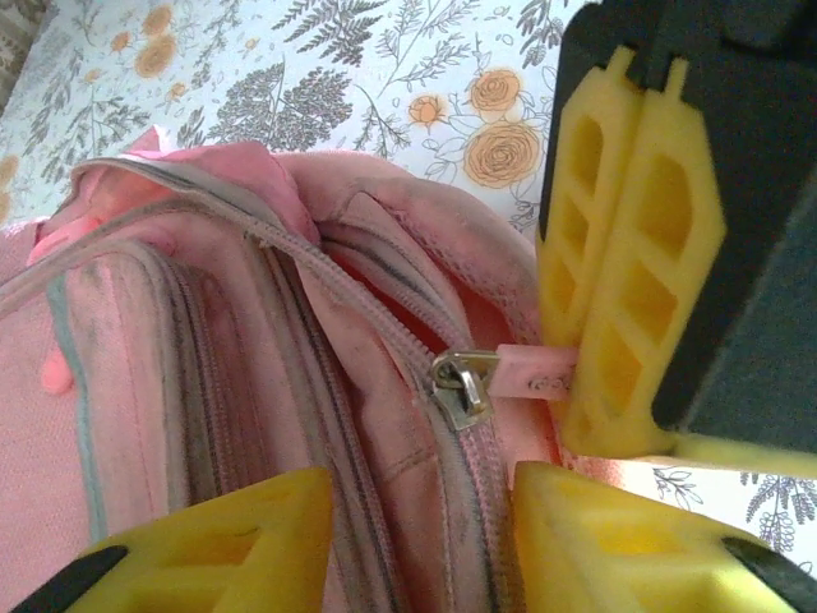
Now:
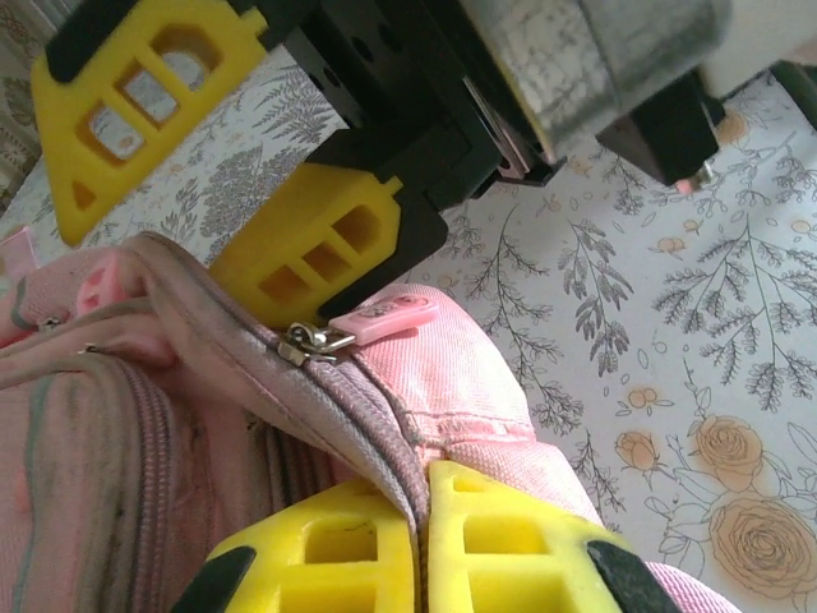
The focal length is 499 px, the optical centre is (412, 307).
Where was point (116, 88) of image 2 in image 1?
moved
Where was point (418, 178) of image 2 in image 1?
moved
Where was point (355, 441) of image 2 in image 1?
moved
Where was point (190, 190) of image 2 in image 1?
[195, 129]
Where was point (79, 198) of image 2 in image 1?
moved
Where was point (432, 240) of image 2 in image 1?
moved
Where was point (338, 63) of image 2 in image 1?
moved
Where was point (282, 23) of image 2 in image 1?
moved
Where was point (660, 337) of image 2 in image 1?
out of view
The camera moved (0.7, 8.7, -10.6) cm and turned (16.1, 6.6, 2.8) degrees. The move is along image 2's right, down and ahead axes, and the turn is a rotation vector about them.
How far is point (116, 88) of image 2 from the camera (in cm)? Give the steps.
Same point in image 1: it moved, so can't triangulate
Depth by eye ≈ 9.2 cm
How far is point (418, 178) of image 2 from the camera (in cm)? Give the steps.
Same point in image 1: it moved, so can't triangulate
Depth by eye ≈ 11.4 cm
